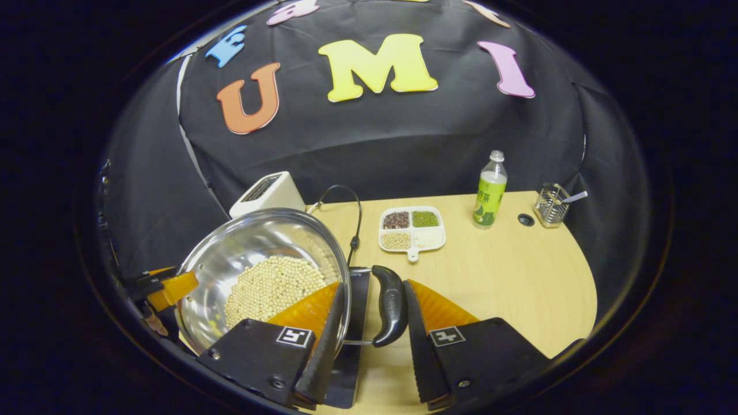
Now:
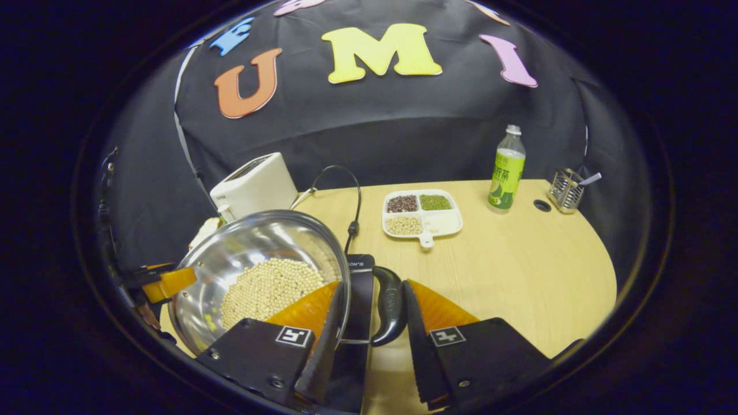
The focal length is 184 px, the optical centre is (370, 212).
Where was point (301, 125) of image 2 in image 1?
[305, 142]
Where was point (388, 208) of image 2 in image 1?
[384, 225]
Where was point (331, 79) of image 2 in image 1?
[330, 98]
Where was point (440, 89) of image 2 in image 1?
[436, 105]
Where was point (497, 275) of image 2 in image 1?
[470, 286]
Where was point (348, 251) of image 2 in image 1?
[350, 263]
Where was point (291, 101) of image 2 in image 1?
[294, 119]
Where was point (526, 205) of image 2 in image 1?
[510, 220]
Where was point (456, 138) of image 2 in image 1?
[449, 153]
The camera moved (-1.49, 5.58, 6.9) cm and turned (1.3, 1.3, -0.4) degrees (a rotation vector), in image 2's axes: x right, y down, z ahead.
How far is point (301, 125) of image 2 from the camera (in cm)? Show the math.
Same point in image 1: (305, 142)
Lens distortion: too large to triangulate
Estimated depth ≈ 50.6 cm
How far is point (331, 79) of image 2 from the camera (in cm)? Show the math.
Same point in image 1: (330, 98)
Lens distortion: too large to triangulate
Estimated depth ≈ 42.2 cm
